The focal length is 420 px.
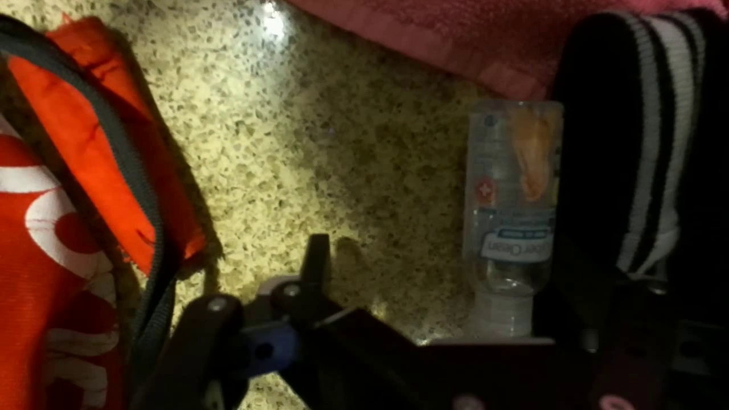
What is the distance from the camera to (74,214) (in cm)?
17.5

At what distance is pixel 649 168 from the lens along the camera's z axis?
0.14m

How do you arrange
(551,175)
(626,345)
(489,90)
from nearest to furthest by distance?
1. (626,345)
2. (551,175)
3. (489,90)

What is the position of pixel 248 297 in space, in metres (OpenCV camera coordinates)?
(-0.056, 0.043, 0.198)

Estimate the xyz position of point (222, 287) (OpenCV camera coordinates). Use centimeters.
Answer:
(-6.8, 3.8, 19.7)

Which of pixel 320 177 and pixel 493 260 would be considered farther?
pixel 320 177

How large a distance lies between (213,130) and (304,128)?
0.04 meters

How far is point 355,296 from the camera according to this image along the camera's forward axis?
197 mm

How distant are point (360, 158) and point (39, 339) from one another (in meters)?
0.14

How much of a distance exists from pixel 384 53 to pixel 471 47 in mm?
36

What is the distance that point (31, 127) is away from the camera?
0.601 feet

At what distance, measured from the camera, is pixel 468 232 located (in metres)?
0.17

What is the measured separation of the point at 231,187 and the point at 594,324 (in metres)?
0.15

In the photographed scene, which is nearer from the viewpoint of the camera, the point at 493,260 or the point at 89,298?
the point at 493,260

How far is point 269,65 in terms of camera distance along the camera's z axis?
0.587 feet

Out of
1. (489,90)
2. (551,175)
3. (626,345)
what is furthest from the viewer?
(489,90)

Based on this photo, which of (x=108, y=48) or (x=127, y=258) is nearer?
(x=108, y=48)

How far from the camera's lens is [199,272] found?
196 millimetres

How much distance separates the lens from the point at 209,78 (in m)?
0.18

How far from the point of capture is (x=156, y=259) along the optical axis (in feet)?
0.51

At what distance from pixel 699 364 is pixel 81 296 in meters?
0.23

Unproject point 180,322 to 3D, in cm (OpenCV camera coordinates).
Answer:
(-4.5, 2.8, 10.0)

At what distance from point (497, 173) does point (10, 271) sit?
6.86 inches
